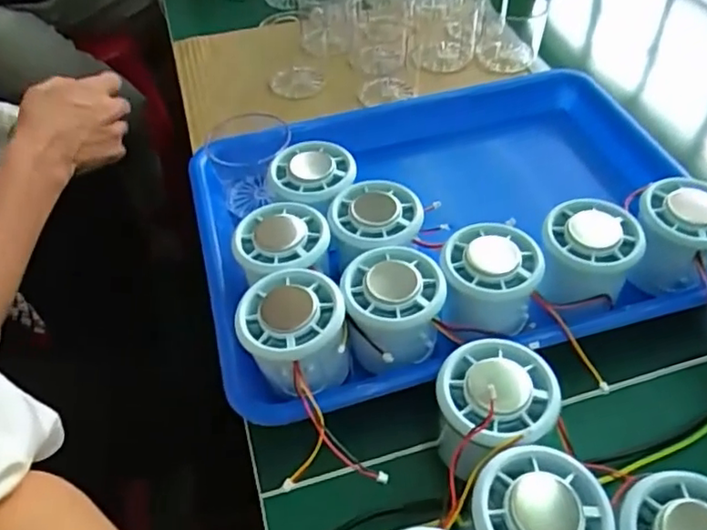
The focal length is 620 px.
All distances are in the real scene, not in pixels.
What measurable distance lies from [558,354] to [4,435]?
0.914 ft

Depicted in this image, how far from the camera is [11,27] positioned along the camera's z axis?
1095mm

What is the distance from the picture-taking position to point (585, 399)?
34.8 cm

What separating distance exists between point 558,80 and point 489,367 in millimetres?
302

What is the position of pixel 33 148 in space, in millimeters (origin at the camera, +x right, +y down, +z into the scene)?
(-249, -91, 493)

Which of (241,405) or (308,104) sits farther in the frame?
(308,104)

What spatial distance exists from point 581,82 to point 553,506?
1.188 ft

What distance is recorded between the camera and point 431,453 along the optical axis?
336 mm

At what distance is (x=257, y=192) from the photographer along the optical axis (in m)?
0.470

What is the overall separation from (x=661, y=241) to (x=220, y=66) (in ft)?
1.435

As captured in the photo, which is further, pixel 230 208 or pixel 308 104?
pixel 308 104

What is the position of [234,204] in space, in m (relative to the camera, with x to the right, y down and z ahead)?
(-0.088, -0.045, 0.465)

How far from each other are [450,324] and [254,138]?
227mm

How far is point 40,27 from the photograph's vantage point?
3.671 ft

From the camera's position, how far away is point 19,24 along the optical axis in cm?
110.2

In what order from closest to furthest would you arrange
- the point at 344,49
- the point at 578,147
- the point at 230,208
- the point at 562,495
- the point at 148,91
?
the point at 562,495
the point at 230,208
the point at 578,147
the point at 344,49
the point at 148,91

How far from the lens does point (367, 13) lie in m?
0.658

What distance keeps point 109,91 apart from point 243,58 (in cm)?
13.1

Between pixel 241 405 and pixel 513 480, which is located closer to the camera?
pixel 513 480

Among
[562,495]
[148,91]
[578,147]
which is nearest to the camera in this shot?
[562,495]

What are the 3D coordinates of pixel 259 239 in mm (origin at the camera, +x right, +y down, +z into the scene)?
(-55, -15, 366)

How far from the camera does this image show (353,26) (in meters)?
0.612

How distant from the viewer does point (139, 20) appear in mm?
1186
